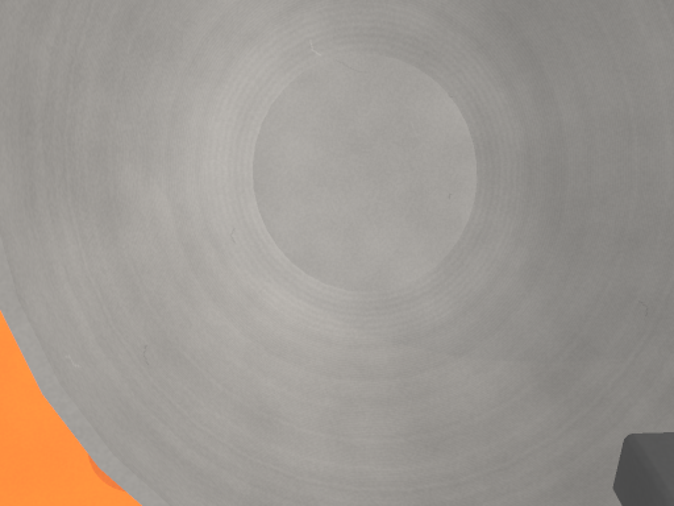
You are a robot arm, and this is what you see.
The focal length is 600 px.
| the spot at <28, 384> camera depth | 0.163 meters |
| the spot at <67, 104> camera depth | 0.120 meters |
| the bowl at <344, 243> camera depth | 0.181 meters |
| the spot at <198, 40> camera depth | 0.153 meters |
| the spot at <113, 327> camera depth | 0.126 meters |
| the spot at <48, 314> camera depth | 0.103 meters |
